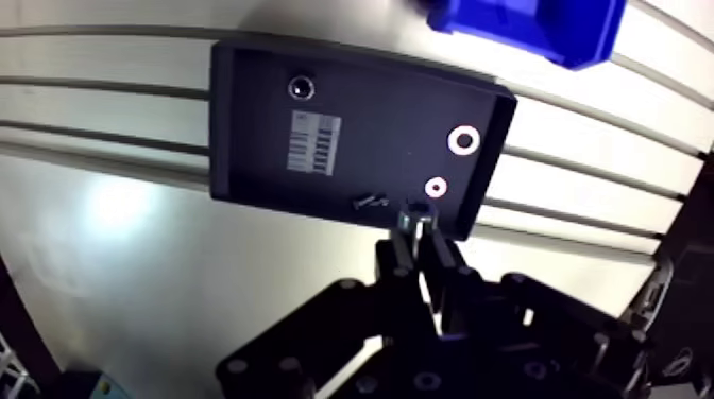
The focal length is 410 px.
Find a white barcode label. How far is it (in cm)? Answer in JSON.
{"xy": [315, 139], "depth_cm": 30.6}
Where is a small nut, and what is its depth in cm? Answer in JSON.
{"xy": [435, 188], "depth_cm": 32.1}
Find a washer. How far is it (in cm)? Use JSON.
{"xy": [462, 139], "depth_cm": 29.6}
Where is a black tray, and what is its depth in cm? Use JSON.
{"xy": [256, 127], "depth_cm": 30.4}
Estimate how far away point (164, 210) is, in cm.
34.9
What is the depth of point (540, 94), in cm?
28.3
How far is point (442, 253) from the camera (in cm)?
15.1
